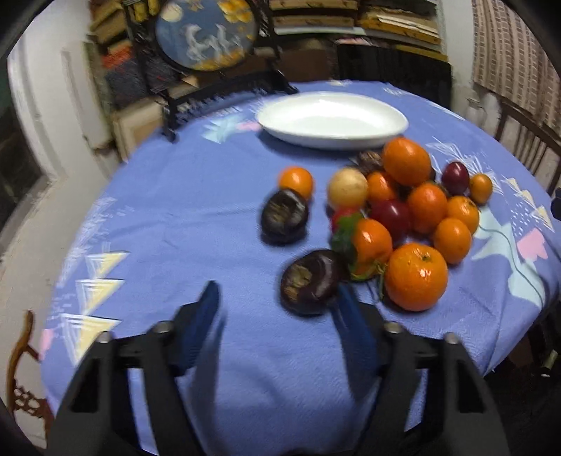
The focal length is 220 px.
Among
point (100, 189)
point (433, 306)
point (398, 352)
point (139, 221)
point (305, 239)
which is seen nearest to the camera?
point (398, 352)

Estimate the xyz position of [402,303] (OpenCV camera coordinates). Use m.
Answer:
(0.076, 0.044, 0.111)

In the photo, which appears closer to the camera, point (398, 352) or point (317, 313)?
point (398, 352)

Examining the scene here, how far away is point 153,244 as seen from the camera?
0.643ft

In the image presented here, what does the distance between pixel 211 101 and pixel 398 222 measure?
0.557 m

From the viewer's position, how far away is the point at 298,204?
0.170 m

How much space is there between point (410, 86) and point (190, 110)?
146.7 centimetres

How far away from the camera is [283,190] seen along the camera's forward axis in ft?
0.586

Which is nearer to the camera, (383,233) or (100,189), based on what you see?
(383,233)

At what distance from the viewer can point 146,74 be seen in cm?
33.1

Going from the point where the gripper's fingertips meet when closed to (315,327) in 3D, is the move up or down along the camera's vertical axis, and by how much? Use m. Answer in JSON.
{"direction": "down", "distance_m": 0.025}

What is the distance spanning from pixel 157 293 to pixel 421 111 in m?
0.631

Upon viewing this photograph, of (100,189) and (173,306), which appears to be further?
(100,189)

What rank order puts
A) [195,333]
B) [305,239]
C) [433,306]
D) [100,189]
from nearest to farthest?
[195,333], [433,306], [305,239], [100,189]

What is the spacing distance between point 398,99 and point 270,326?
655mm

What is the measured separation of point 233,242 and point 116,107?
1.705m

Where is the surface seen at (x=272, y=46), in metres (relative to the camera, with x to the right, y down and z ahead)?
(-0.016, -0.563, 0.479)

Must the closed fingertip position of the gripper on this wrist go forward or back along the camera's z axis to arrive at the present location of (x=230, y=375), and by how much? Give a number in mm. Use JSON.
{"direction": "back", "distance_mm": 26}

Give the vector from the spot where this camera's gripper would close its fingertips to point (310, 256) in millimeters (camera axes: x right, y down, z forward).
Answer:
(21, -19, 4)

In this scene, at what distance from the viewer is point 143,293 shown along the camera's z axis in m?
0.155

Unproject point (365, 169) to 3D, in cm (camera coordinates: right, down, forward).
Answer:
(9.0, -6.3, 20.2)

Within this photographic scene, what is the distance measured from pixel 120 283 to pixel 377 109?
0.490 meters

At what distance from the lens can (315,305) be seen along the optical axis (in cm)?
12.0

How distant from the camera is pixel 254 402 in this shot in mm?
91

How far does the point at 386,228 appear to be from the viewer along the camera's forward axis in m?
0.147

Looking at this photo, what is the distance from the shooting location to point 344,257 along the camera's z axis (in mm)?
129

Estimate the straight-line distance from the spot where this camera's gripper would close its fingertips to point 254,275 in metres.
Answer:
0.034
